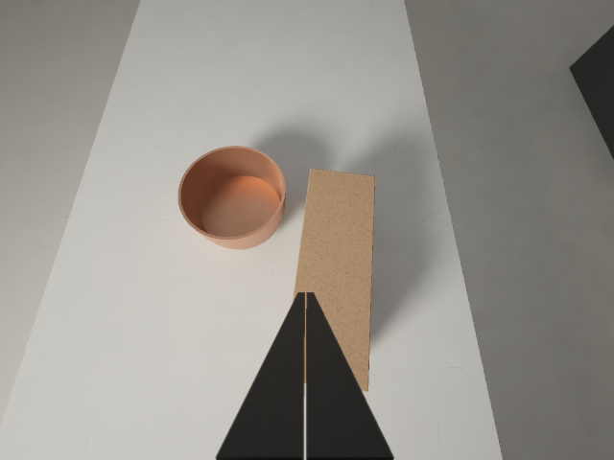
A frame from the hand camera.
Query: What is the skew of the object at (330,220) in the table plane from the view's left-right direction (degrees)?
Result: 83 degrees.
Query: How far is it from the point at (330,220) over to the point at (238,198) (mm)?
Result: 159mm.
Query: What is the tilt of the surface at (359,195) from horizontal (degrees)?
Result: 0 degrees.
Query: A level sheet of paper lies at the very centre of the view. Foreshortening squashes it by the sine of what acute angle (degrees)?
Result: 70 degrees.
